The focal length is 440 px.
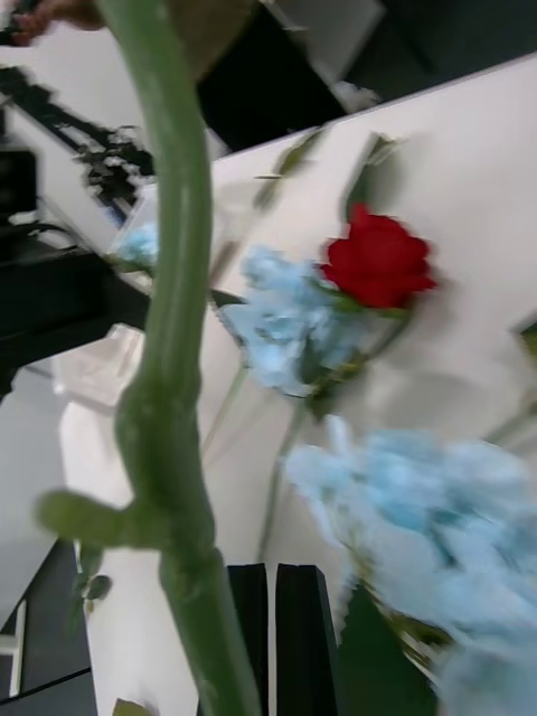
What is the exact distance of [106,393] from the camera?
2.339ft

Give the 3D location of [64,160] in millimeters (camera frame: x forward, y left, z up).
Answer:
(2038, 928, 931)

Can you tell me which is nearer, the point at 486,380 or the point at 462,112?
the point at 486,380

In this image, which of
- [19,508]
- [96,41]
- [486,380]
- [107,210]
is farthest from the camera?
[19,508]

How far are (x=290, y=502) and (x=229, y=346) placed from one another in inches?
9.73

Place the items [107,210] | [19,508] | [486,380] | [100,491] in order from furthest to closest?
[19,508]
[107,210]
[100,491]
[486,380]

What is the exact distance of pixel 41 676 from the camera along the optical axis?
215.8cm

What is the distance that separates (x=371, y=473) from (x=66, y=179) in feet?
7.548

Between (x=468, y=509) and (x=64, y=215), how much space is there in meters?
2.339

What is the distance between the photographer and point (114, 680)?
0.432m

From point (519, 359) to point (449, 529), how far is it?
125 mm

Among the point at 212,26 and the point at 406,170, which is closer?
the point at 406,170

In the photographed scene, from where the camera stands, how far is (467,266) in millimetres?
323

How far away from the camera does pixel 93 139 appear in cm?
95.5

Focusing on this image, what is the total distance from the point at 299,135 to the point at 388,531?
0.657m

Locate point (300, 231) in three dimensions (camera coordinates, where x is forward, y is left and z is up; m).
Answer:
(0.545, -0.047, 0.160)

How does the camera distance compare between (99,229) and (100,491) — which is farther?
(99,229)

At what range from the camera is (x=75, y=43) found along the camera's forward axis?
193.2 centimetres

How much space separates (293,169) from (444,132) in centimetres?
27.0

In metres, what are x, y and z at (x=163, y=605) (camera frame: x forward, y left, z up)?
(0.423, 0.096, -0.239)

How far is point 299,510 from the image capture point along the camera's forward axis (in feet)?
1.129

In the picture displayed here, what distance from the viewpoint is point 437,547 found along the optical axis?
194 millimetres

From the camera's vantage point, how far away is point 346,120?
0.583 meters
